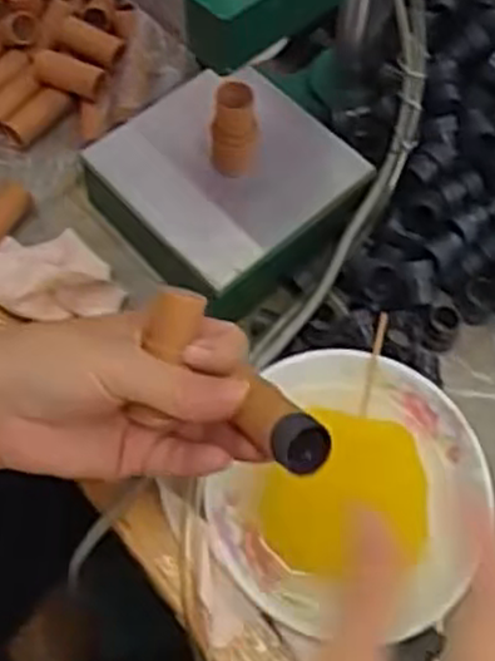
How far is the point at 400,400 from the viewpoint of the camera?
1.530 feet

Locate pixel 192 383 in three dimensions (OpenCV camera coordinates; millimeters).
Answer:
(-22, 20, 360)

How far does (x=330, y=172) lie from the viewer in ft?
1.580

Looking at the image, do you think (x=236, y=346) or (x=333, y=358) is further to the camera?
(x=333, y=358)

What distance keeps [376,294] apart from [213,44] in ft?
0.653

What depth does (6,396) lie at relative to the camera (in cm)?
36.1

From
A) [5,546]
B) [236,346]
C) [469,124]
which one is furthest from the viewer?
[5,546]

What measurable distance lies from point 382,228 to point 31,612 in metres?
0.368

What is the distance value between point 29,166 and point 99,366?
237 millimetres

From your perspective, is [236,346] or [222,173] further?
[222,173]

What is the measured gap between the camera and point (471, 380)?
49.6 centimetres

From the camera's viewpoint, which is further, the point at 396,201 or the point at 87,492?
the point at 396,201

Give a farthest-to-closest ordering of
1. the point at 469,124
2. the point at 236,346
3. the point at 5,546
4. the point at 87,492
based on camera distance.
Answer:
1. the point at 5,546
2. the point at 469,124
3. the point at 87,492
4. the point at 236,346

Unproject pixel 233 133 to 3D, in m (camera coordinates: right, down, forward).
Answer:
(-0.007, -0.105, 0.456)

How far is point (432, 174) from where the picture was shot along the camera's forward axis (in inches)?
19.28

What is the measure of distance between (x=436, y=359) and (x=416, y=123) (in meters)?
0.134

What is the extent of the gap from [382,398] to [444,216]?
0.111m

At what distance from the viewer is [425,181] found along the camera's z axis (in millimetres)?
488

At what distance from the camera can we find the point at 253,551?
17.27 inches

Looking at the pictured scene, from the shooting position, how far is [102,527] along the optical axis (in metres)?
0.435

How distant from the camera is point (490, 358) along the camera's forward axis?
19.68 inches

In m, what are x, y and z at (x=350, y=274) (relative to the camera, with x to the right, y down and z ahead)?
(0.058, -0.033, 0.495)

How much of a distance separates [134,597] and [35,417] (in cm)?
31.0
